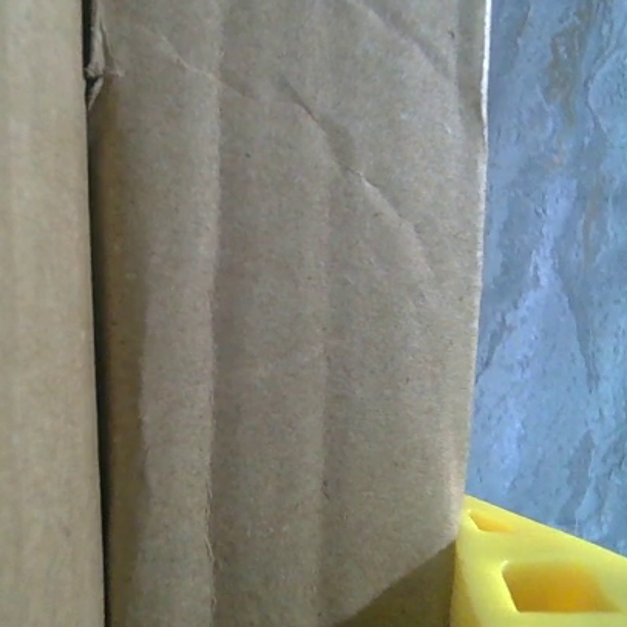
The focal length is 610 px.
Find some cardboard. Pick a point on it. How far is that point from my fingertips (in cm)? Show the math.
Where the fingertips would meet: at (270, 537), depth ≈ 9.3 cm
Cardboard: at (288, 115), depth ≈ 6.5 cm
Ahead = object depth - fingertip depth = 6.5 - 9.3 = -2.8 cm
Right of the fingertips ≈ 0.1 cm
Down from the fingertips ≈ -5.6 cm
Distance = sqrt(ahead^2 + right^2 + down^2) = sqrt((-2.8)^2 + 0.1^2 + (-5.6)^2) = 6.3 cm
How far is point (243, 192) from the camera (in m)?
0.065
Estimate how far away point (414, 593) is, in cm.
6.7
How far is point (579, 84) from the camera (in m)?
0.228
